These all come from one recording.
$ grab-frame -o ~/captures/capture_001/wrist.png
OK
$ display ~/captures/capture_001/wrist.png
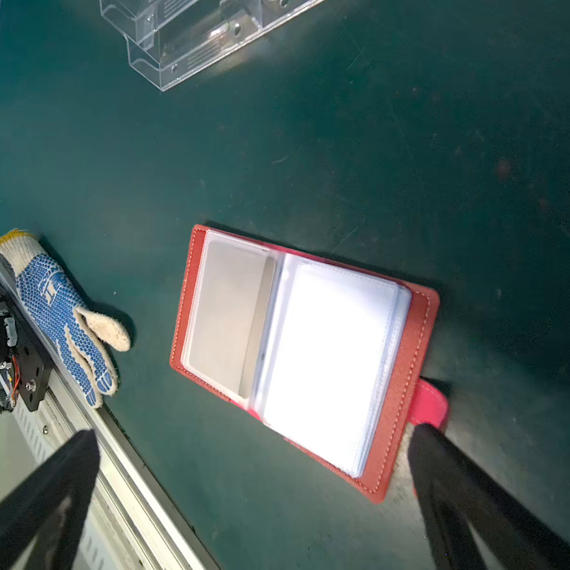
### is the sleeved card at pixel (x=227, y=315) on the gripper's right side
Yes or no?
No.

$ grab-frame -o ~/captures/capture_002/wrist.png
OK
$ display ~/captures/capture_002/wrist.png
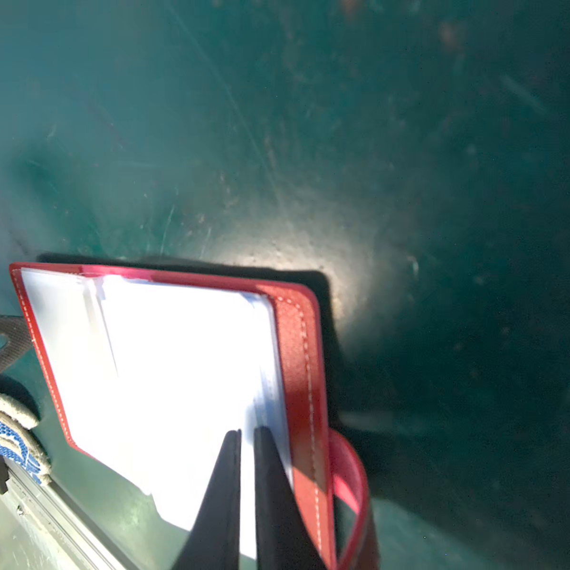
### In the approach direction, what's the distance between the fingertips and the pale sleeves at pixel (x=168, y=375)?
2.0cm.

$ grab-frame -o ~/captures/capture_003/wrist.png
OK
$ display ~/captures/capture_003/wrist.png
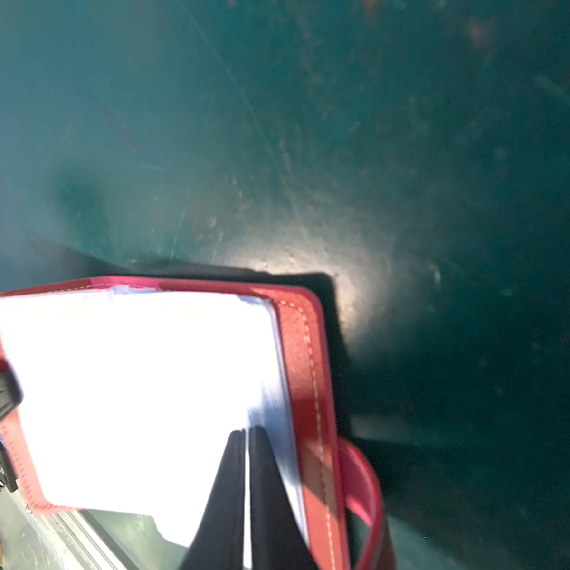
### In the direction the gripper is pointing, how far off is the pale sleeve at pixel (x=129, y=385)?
2.6cm.

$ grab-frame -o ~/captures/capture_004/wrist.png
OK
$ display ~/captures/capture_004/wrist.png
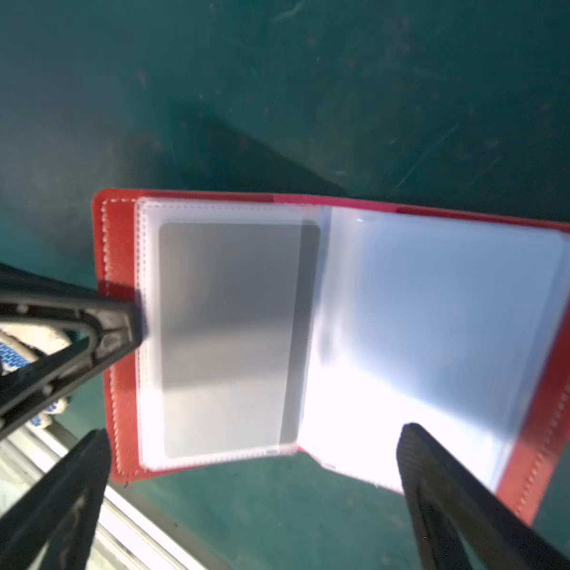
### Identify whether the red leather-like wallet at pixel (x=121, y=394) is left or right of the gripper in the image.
Left.

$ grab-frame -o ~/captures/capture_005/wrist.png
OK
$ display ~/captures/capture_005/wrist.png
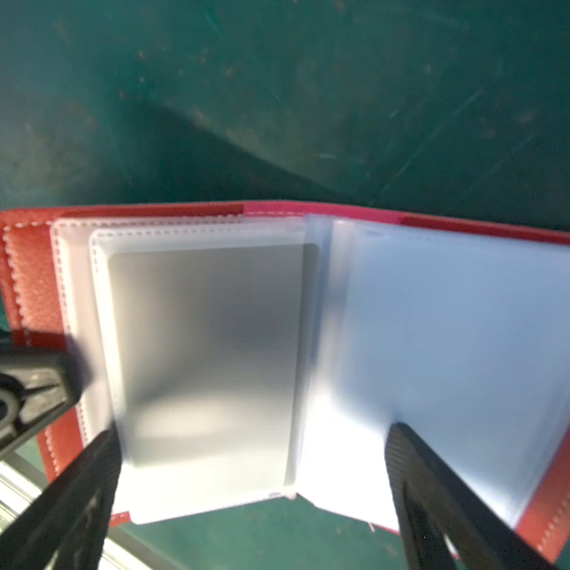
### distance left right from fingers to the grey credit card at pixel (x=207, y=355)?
Left: 1.4cm.

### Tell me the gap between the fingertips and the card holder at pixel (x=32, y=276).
7.8cm.

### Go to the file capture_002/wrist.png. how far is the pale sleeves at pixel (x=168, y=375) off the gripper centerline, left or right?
Left: 2.9cm.

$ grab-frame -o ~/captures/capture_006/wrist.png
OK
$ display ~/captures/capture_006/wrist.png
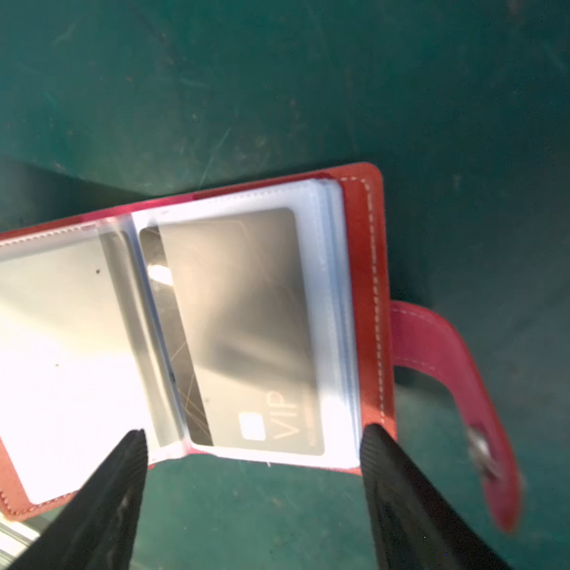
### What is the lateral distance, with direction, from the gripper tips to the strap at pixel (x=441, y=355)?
Right: 5.6cm.

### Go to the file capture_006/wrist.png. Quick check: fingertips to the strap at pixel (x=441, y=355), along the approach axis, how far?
1.5cm.

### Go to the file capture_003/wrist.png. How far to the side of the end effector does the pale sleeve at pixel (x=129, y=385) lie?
Left: 4.6cm.

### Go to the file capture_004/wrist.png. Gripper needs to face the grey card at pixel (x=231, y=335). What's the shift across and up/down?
Left: 0.8cm / up: 2.1cm.

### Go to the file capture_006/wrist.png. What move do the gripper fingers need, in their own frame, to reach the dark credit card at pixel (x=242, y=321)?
Left: 0.4cm / up: 2.9cm / forward: 2.3cm.

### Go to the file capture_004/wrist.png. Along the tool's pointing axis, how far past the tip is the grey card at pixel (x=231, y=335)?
2.7cm.

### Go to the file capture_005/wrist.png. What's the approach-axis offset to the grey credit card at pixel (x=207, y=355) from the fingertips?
0.8cm.

